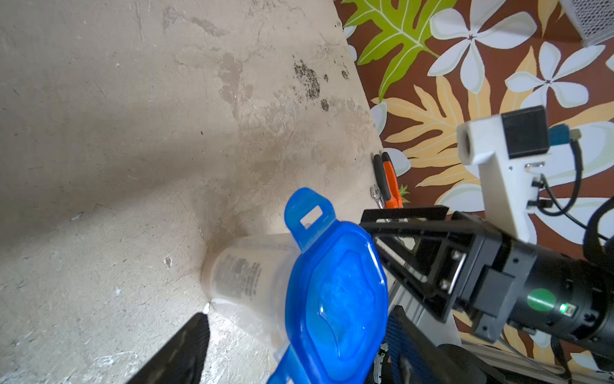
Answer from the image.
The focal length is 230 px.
I want to know how far pixel (188, 297) is from the camera.
about 20.7 cm
What is the depth value of pixel (302, 16)?
about 37.5 cm
distance pixel (342, 94) and pixel (188, 297)
about 37.3 cm
How far does pixel (342, 94) lie from the point of view of this shot?
about 42.0 cm
Compute the depth of pixel (81, 144) in camera coordinates.
about 17.4 cm
Range to pixel (52, 335)?
about 15.0 cm
I wonder if pixel (151, 295) is further away from the camera than pixel (323, 47).
no
